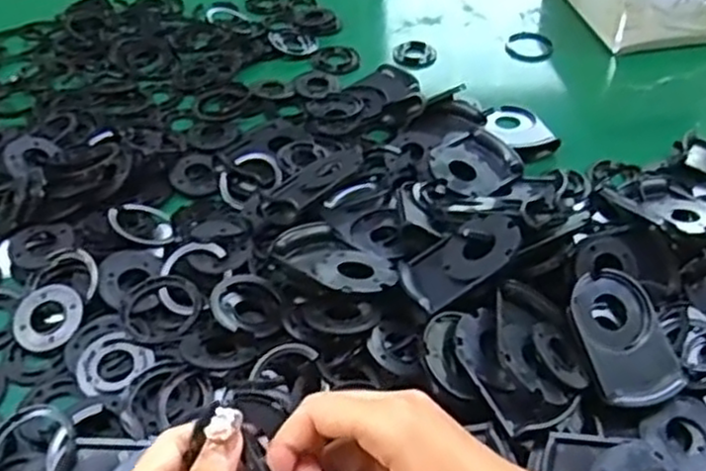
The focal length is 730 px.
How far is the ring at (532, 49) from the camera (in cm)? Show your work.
Endpoints: (505, 45), (553, 48)
Actual span ≈ 5.3 cm
Span in pixels = √((553 - 505)² + (48 - 45)²) = 48 px
Depth = focal length · actual span / span in pixels = 730 · 5.3 / 48 = 80.6 cm
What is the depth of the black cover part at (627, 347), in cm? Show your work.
Endpoints: (600, 271), (654, 405)
Actual span ≈ 9.0 cm
Span in pixels = √((654 - 600)² + (405 - 271)²) = 144 px
Depth = focal length · actual span / span in pixels = 730 · 9.0 / 144 = 45.6 cm
